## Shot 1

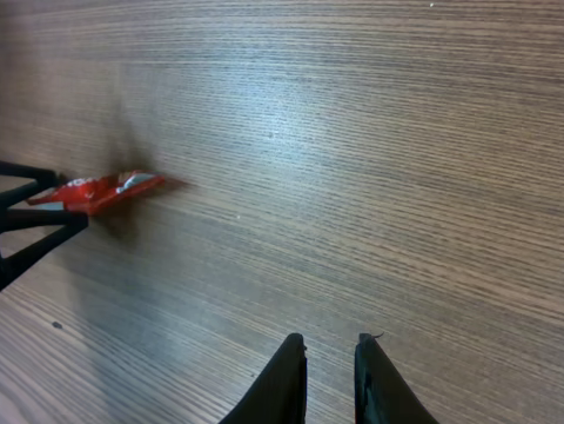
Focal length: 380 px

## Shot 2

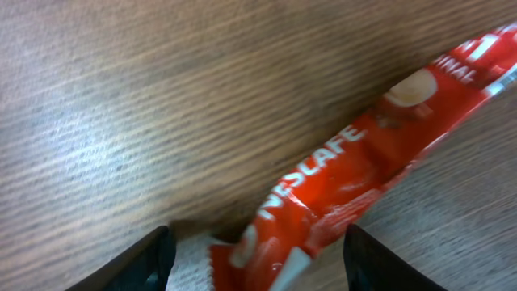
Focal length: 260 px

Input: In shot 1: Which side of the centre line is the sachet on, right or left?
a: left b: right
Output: a
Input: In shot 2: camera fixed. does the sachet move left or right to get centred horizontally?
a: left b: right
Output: a
